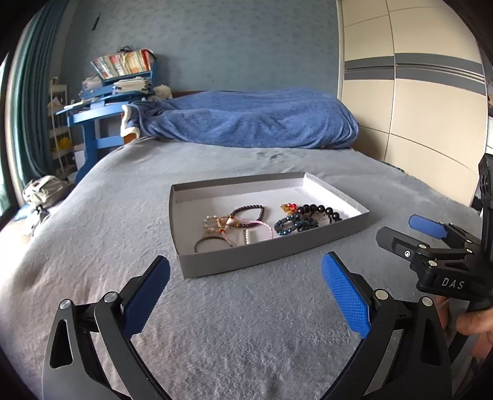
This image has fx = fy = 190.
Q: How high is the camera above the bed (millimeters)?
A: 160 millimeters
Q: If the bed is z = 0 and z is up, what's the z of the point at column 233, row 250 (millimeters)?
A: 32 millimeters
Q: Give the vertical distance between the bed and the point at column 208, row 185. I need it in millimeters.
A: 25 millimeters
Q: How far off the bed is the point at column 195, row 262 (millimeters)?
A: 25 millimeters
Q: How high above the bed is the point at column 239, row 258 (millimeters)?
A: 18 millimeters
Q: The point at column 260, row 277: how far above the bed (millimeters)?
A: 0 millimeters
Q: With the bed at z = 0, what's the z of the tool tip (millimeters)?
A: 69 millimeters
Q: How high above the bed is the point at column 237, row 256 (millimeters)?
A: 22 millimeters
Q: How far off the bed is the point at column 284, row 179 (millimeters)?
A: 23 millimeters
